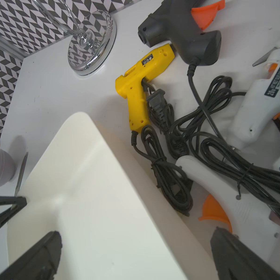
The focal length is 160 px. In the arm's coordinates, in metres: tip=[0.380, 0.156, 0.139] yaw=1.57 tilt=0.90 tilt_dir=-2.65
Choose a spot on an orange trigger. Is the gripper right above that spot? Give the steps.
Orange trigger: at (216, 211)
Going straight down, the gripper lands at: (177, 215)
Error right in the image ≈ 0.042 m
Error up in the image ≈ 0.007 m
Image right, in the arm's axes = (cos(yaw), sin(yaw)) = (cos(1.57), sin(1.57)) = (0.001, 1.000)
Image up, in the arm's axes = (-sin(yaw), cos(yaw)) = (-1.000, 0.001)
Move = error right * image right + error up * image up = 0.042 * (0.001, 1.000) + 0.007 * (-1.000, 0.001) = (-0.007, 0.042) m
New position = tip + move = (0.380, 0.156) + (-0.007, 0.042) = (0.373, 0.198) m
Distance to move = sqrt((-0.007)^2 + 0.042^2) = 0.043 m
Lined up (within 0.02 m)? 0.043 >= 0.02, so no
